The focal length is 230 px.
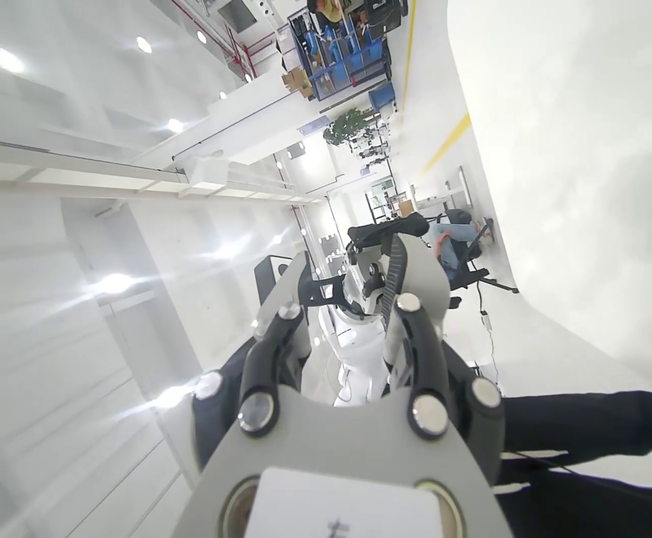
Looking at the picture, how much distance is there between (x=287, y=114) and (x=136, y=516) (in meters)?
7.174

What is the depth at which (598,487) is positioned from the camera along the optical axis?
0.525 m

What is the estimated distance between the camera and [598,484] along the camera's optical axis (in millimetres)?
531

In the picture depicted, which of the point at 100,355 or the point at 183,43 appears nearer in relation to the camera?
the point at 100,355

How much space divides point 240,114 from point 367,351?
623.0 centimetres

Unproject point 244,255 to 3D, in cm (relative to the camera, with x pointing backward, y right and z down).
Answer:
(-588.0, -262.3, 9.5)

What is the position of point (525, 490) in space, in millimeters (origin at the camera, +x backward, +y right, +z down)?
(-531, 425, 562)

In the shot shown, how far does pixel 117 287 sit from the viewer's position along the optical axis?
147.74 inches

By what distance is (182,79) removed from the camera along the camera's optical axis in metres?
5.031

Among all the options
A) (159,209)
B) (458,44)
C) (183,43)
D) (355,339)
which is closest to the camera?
(355,339)

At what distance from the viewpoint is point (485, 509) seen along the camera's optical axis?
4.6 centimetres

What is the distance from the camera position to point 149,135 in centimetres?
441.7

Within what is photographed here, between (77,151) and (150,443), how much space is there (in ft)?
15.247

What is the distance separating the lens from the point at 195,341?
14.095 ft

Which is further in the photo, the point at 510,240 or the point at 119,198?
the point at 119,198

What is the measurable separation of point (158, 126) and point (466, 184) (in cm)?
576.3

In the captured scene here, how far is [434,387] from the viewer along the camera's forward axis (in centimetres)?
6.3

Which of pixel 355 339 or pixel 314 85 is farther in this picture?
pixel 314 85

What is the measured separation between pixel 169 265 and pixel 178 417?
8.656 feet

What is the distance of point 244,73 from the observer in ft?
20.153

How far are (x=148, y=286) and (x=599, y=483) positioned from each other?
543.7 centimetres

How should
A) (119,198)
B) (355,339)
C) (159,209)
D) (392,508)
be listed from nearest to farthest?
(392,508)
(355,339)
(119,198)
(159,209)

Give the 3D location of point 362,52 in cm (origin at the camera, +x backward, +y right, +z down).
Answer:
(-400.7, 29.6, -352.9)
